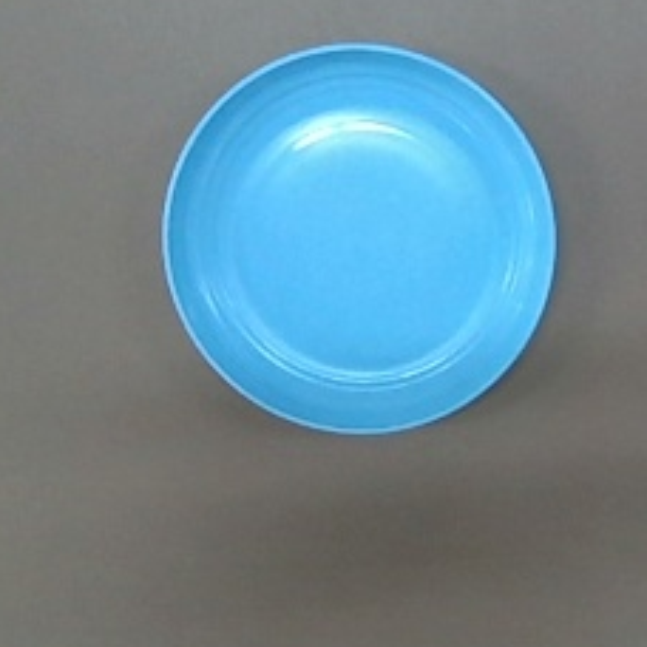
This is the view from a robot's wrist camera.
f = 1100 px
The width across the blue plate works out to 7.8 inches.
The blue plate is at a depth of 22.5 inches.
